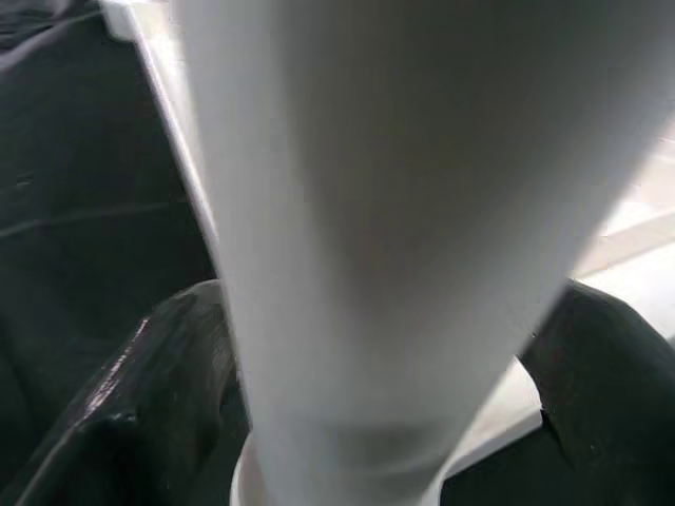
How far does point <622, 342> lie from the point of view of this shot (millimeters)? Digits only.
66

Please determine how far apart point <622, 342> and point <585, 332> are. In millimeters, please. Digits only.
6

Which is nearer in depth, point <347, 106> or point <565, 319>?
point <347, 106>

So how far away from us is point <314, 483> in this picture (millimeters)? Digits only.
73

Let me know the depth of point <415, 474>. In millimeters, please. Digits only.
71

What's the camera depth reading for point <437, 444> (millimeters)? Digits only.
69

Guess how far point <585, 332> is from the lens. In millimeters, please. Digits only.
71

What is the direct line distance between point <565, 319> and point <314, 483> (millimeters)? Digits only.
52

